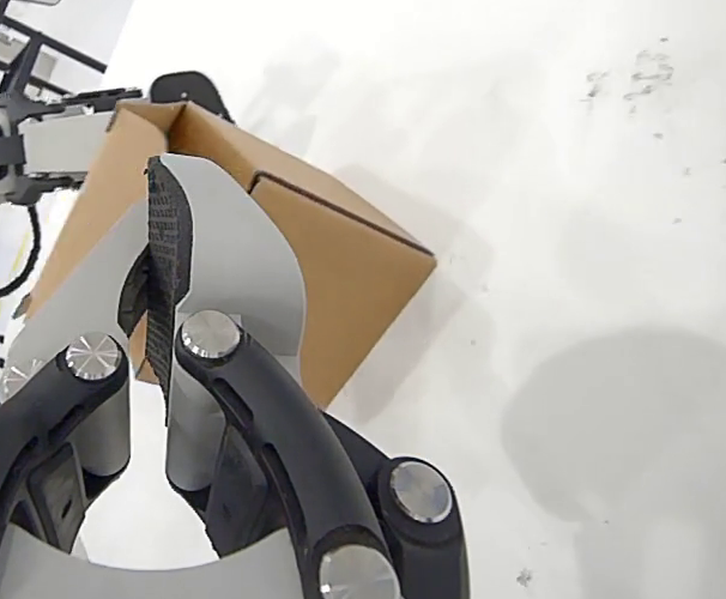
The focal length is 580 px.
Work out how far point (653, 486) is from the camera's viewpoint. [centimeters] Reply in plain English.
From the viewpoint of this photo, point (653, 486) is 16.1 centimeters away.
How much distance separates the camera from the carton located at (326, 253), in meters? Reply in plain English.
The camera sees the carton located at (326, 253) at a depth of 0.198 meters.
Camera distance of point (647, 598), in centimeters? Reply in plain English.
Looking through the camera, point (647, 598) is about 15.6 centimeters away.
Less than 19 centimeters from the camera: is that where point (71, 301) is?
yes
